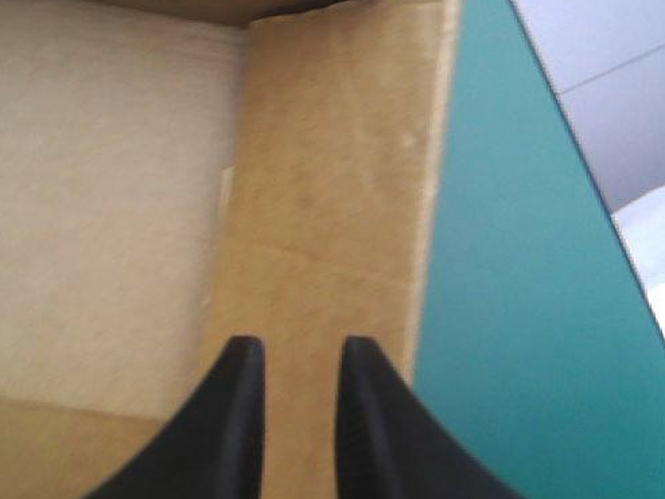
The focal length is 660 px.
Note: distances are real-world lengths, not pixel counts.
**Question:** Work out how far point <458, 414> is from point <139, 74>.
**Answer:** Roughly 207 millimetres

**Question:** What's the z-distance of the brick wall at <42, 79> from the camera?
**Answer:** This photo doesn't show any brick wall.

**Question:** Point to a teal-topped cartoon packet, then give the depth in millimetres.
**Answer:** I don't see any teal-topped cartoon packet in this image.

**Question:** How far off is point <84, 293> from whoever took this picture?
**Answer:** Roughly 288 millimetres

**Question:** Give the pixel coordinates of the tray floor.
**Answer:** <41, 172>

